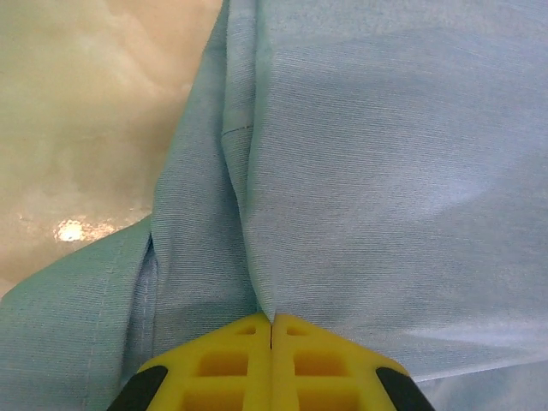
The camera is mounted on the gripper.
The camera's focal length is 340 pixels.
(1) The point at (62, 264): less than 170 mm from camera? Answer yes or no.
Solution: Yes
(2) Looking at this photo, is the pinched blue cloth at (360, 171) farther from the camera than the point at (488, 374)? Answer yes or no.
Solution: No
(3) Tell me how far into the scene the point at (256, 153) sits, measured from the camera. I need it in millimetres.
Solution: 101 mm
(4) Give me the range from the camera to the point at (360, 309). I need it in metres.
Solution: 0.101 m
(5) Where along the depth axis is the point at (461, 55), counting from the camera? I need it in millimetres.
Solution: 125 mm
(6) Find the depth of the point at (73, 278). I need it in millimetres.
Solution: 91 mm
